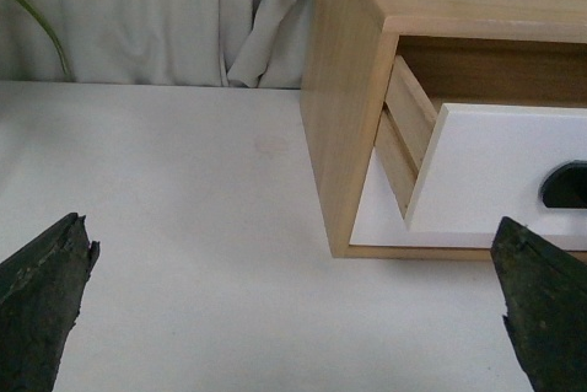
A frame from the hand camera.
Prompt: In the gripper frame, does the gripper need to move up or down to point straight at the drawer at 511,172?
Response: Down

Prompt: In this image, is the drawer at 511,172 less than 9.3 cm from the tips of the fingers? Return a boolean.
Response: False

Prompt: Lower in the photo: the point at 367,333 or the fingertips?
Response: The point at 367,333

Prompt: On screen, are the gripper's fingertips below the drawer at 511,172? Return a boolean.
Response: True

